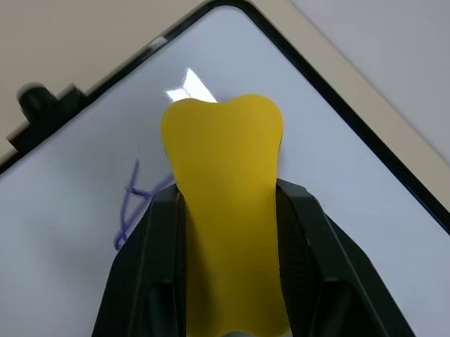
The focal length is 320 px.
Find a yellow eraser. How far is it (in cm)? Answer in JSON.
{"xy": [222, 214], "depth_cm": 9.1}
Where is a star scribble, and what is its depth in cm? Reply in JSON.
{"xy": [134, 205], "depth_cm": 11.9}
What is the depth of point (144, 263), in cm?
6.5
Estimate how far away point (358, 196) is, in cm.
10.8
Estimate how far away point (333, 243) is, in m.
0.068
